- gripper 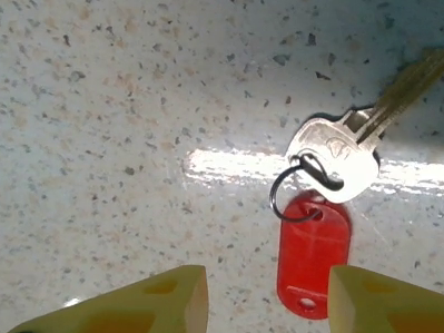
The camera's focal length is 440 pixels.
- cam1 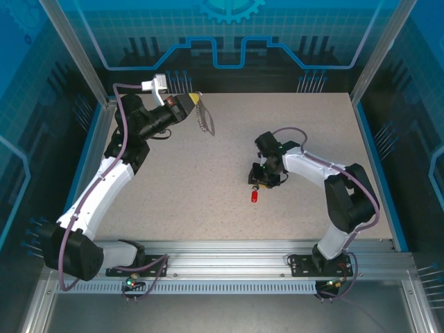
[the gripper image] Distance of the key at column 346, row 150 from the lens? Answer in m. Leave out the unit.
0.121
